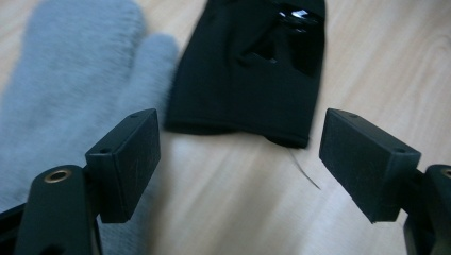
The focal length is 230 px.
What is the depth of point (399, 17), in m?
0.193
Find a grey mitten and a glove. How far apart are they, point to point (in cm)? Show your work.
Grey mitten: pixel (92, 77), depth: about 16.2 cm
Glove: pixel (246, 82), depth: about 15.4 cm
Offset across the image: about 10.8 cm
Depth offset = 16.2 - 15.4 = 0.8 cm
Total distance = sqrt(offset across the image^2 + depth offset^2) = sqrt(10.8^2 + 0.8^2) = 10.8 cm
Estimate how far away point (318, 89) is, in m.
0.159
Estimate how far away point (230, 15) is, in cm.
17.8
